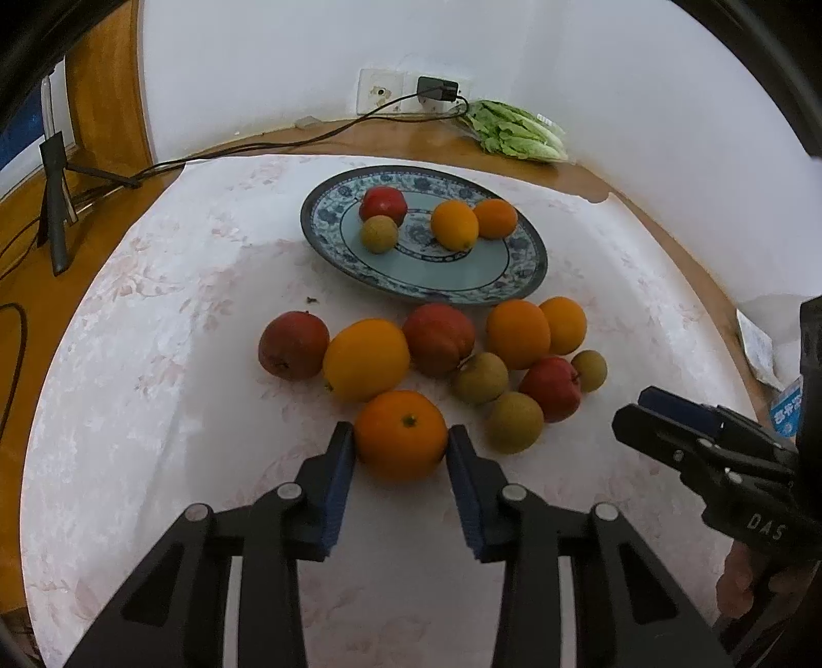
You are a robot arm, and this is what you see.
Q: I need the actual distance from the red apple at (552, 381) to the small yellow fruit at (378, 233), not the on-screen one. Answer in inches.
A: 4.9 inches
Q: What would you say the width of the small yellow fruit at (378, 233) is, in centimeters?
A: 2.3 centimeters
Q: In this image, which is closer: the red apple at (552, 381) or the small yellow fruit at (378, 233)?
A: The red apple
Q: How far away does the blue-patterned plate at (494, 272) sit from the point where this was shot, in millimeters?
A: 199 millimeters
